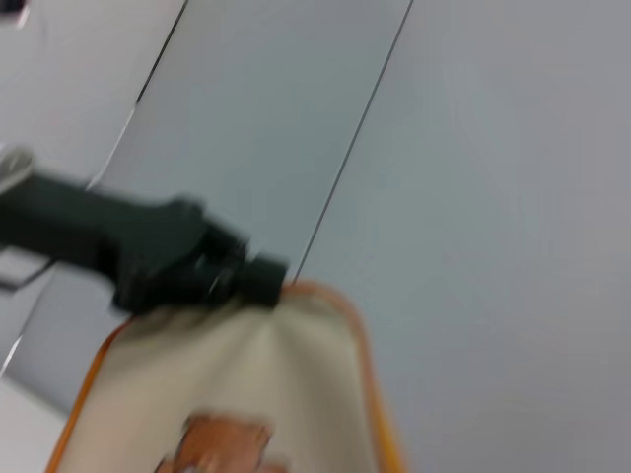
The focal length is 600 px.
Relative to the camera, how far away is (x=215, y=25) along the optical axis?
35.86 inches

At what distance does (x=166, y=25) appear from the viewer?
0.966 metres

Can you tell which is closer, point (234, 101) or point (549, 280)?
point (549, 280)

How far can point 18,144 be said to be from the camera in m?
0.828

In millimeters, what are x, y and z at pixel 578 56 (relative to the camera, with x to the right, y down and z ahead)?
(260, -184, 612)

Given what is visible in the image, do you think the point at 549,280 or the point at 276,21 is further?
the point at 276,21

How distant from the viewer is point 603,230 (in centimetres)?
55.4

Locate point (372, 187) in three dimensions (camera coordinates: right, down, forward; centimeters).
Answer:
(5.7, -5.8, 68.4)

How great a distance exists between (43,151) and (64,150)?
0.031 meters

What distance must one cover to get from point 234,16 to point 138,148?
0.244m

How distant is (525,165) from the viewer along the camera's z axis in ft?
1.983

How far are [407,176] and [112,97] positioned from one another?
1.684 ft

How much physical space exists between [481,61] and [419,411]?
383 mm

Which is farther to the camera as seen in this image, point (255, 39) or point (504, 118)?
point (255, 39)

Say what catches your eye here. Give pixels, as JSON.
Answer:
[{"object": "bag", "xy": [266, 383]}]

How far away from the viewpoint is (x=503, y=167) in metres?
0.616

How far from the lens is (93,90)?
0.898m

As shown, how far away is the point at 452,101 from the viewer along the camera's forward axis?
26.34 inches
